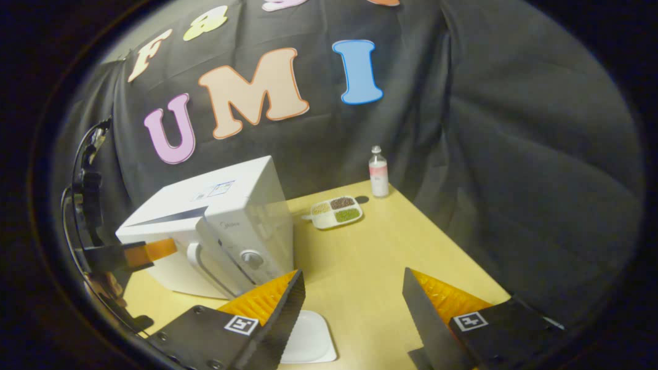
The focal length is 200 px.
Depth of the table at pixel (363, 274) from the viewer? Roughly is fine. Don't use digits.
Thirty-seven centimetres
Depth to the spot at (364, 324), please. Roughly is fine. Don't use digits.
Twenty-six centimetres
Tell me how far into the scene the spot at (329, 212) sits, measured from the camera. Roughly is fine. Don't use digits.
Sixty-one centimetres
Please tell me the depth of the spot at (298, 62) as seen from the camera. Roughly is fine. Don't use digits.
Fifty-four centimetres
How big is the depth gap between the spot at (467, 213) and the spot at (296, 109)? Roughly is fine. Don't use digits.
Ten centimetres
